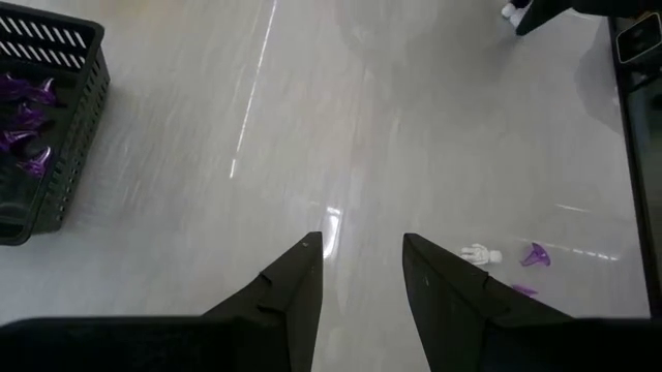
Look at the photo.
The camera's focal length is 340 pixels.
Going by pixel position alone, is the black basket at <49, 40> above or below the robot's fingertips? The black basket at <49, 40> appears above the robot's fingertips in the photo.
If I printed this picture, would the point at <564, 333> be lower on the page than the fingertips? Yes.
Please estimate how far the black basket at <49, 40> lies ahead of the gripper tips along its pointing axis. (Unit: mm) The fingertips would draw even with the black basket at <49, 40> after a forward move of 166 mm.
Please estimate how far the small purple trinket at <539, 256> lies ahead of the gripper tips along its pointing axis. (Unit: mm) The fingertips would draw even with the small purple trinket at <539, 256> after a forward move of 174 mm.
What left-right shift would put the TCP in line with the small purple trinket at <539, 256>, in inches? Seen from the wrist camera, the small purple trinket at <539, 256> is offset from the fingertips by 7.1 in right.
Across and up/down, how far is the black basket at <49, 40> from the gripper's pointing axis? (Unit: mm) To center the black basket at <49, 40> on the tool axis, the gripper moves 218 mm left and 75 mm up.
